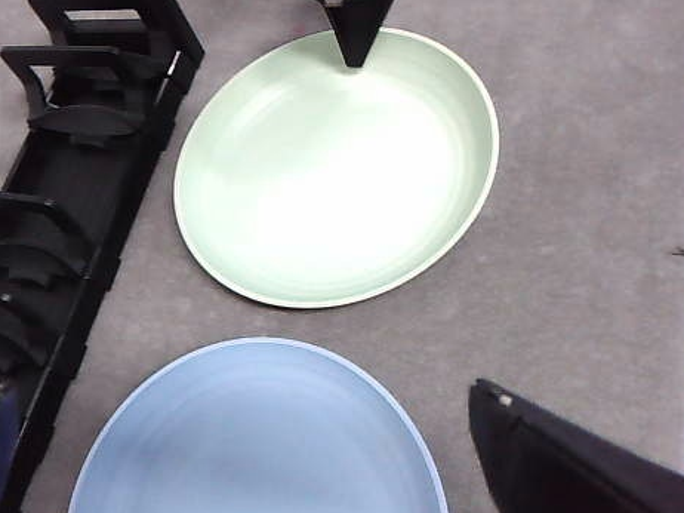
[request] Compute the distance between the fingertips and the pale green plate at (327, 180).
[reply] 31.1 centimetres.
